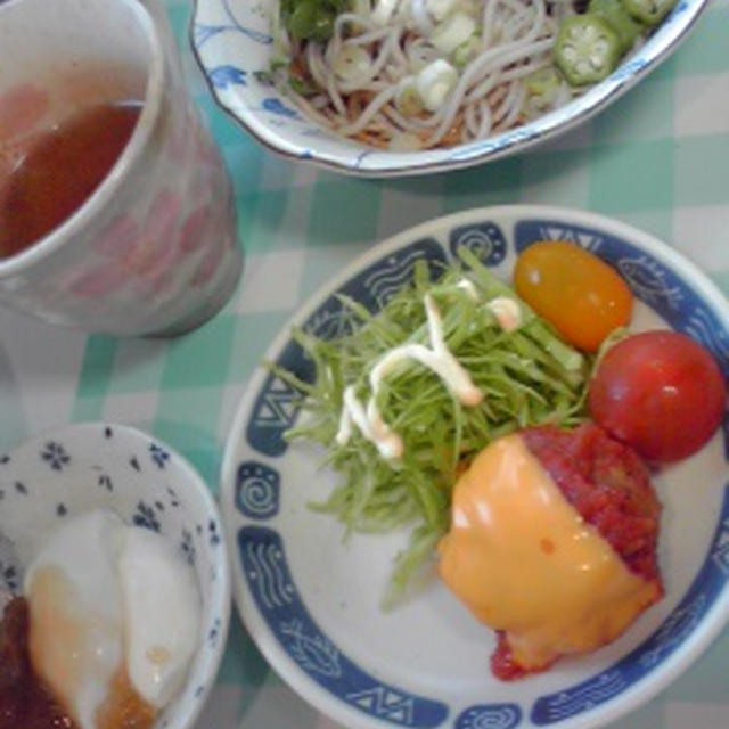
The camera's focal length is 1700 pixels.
what is distance of the shredded vegetable salad located at (429, 401) to the camera
Use cm. Just the number.

56.6

Let's figure out how wide the yellow cherry tomato located at (573, 292) is. Use cm. Just the number.

2.6

Quick one: the yellow cherry tomato located at (573, 292) or the mayonnaise drizzle located at (386, 366), which is bigger?

mayonnaise drizzle

